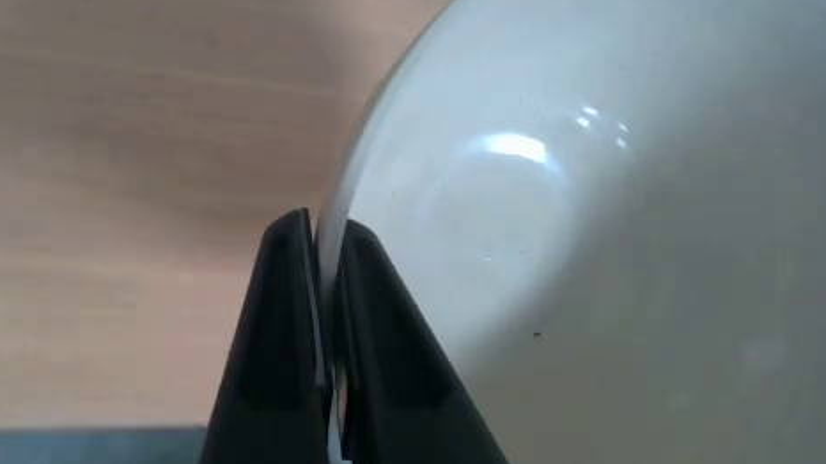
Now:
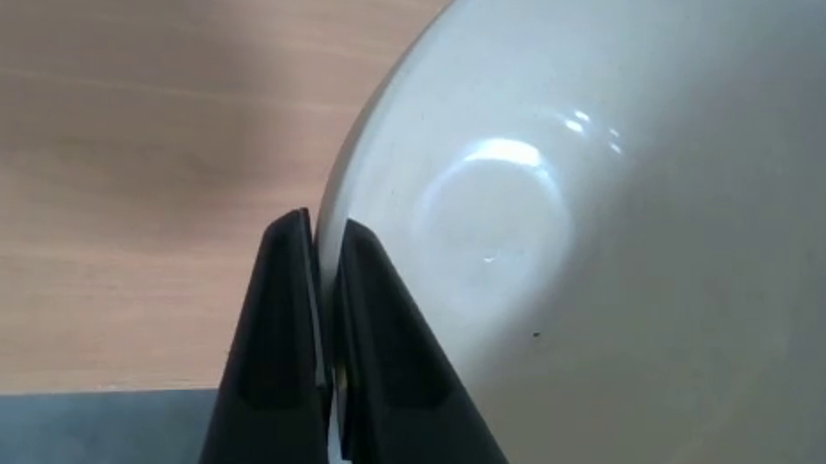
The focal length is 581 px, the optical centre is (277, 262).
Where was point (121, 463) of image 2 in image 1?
[140, 439]
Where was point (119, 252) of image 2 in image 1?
[139, 265]
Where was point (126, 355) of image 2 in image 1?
[145, 384]
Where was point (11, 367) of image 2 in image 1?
[14, 397]
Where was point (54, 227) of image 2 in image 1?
[64, 236]
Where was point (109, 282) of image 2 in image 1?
[126, 300]
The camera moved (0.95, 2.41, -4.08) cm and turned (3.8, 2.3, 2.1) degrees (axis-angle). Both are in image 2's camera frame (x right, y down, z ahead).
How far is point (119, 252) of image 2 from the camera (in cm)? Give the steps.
In image 1: (139, 265)
Lens distortion: small
With the camera's turn undone = (139, 265) rotated by (-3.8, -2.3, -2.1) degrees = (115, 309)
Shift in y = 309 - 252 = 57 px
Pixels from centre = 309 - 262 = 47 px
Depth = (focal length * move down - pixels from centre * move ahead) / shift = (581 * 2.41 - 47 * (-4.08)) / 57 = (1400.21 - (-191.76)) / 57 = 1591.97 / 57 = 27.9 cm
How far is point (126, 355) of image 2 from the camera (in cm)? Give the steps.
In image 1: (145, 384)
Lens distortion: small
With the camera's turn undone = (145, 384) rotated by (-3.8, -2.3, -2.1) degrees = (123, 432)
Shift in y = 432 - 355 = 77 px
Pixels from centre = 432 - 262 = 170 px
Depth = (focal length * move down - pixels from centre * move ahead) / shift = (581 * 2.41 - 170 * (-4.08)) / 77 = (1400.21 - (-693.6)) / 77 = 2093.81 / 77 = 27.2 cm
